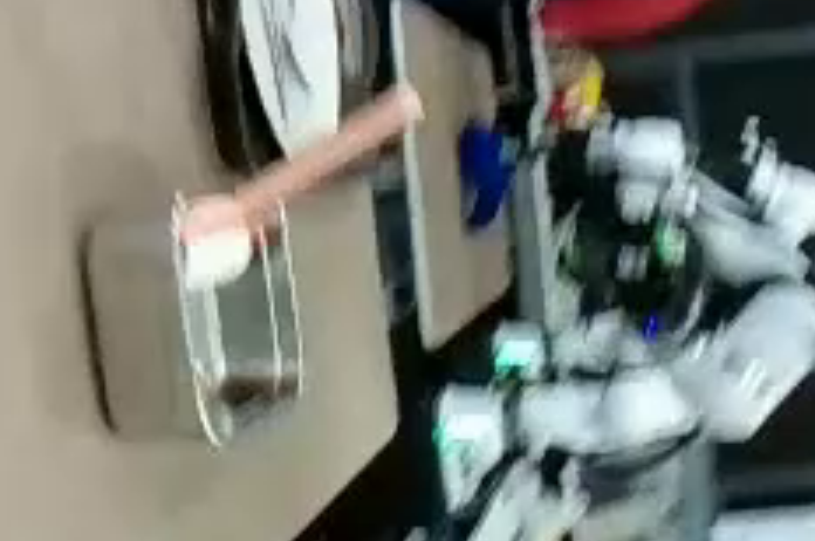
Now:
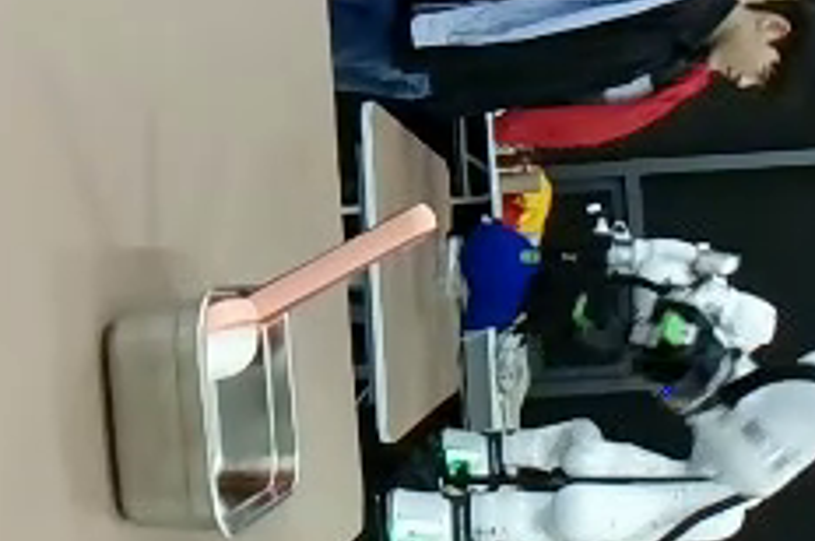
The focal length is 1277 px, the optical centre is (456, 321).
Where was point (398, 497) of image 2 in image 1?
[446, 400]
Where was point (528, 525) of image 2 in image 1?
[578, 426]
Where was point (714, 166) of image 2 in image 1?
[766, 46]
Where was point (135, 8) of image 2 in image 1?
out of view
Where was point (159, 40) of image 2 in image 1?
out of view
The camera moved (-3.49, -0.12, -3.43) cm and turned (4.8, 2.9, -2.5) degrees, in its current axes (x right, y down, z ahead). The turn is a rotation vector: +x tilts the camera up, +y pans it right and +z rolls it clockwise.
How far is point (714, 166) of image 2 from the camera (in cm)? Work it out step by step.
Match in image 1: (766, 46)
Lens distortion: too large to triangulate
Depth by eye ≈ 484.0 cm
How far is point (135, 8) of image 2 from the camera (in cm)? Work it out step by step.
Match in image 1: out of view, so can't triangulate
Depth by eye ≈ 69.5 cm
